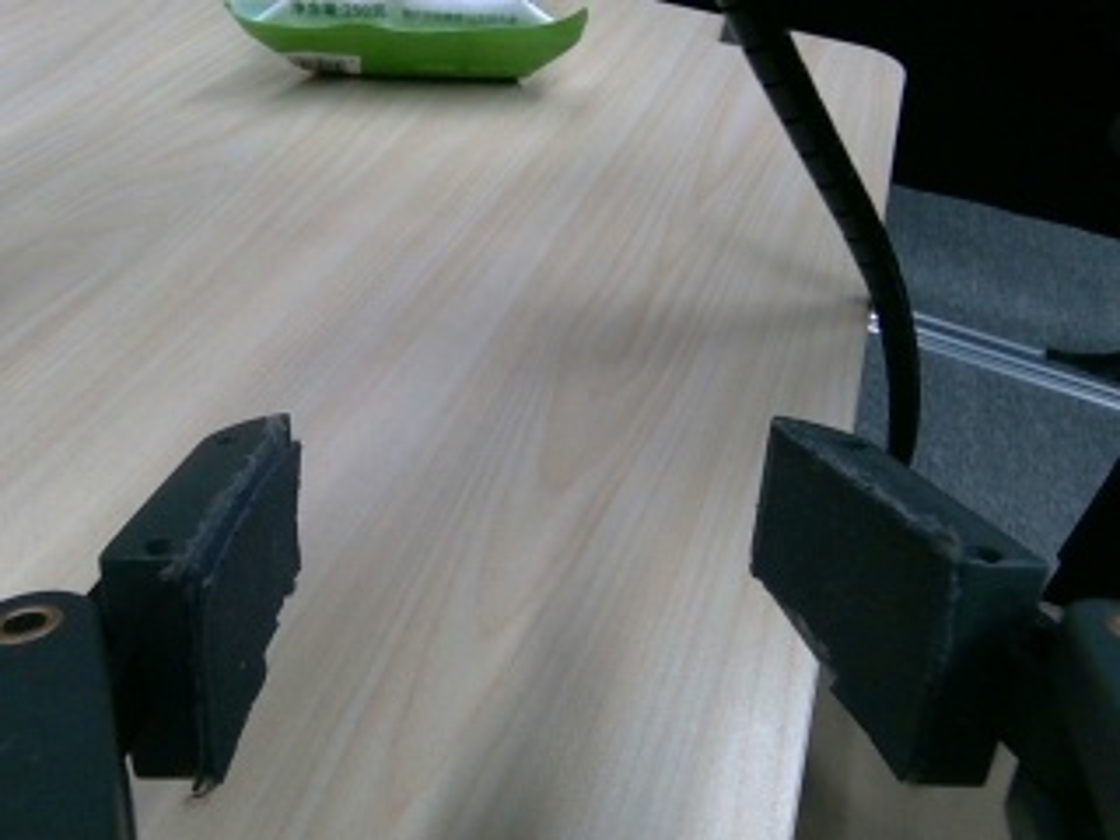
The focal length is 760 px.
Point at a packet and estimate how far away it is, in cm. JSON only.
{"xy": [414, 40], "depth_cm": 31.5}
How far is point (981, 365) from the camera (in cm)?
118.1
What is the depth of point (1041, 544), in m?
0.968
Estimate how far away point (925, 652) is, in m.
0.071
